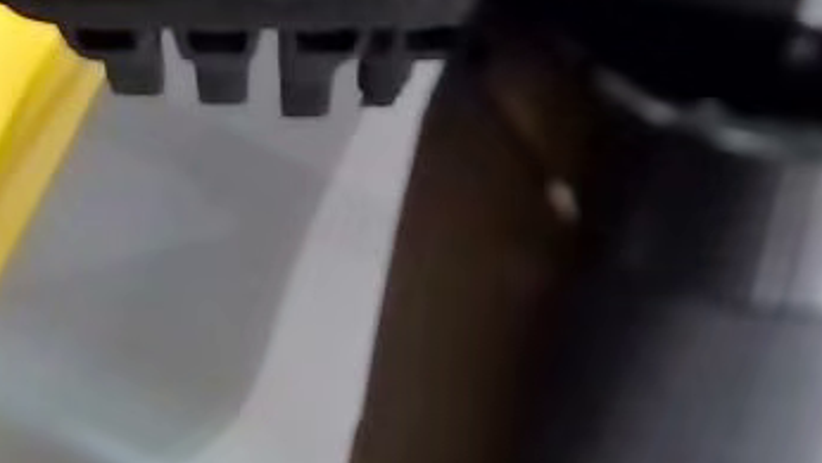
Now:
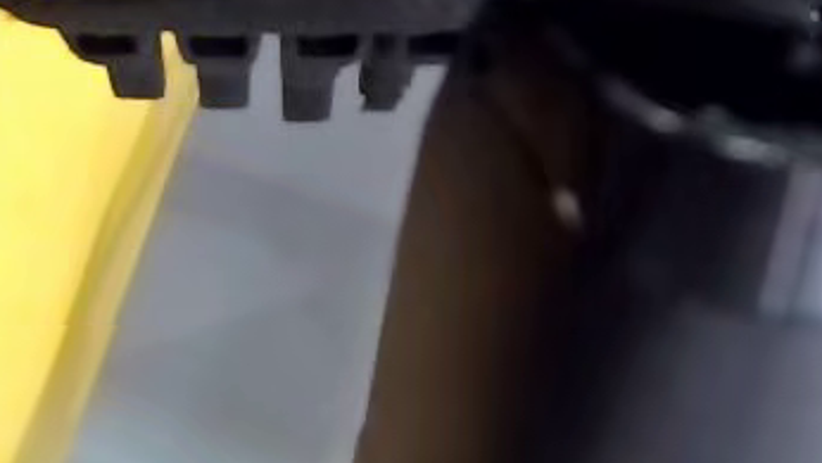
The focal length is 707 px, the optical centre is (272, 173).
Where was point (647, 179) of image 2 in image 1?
on the gripper
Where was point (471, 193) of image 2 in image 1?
on the gripper
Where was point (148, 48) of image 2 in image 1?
on the gripper
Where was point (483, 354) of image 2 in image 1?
on the gripper
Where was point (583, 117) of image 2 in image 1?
on the gripper
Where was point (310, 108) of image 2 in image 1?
on the gripper
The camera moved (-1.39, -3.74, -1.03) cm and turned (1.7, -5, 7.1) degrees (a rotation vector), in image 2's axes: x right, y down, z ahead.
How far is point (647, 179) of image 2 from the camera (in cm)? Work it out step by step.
Match in image 1: it moves with the camera, so can't triangulate
Estimated depth ≈ 4.5 cm
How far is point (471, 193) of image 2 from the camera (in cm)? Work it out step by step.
Match in image 1: it moves with the camera, so can't triangulate
Estimated depth ≈ 5.9 cm
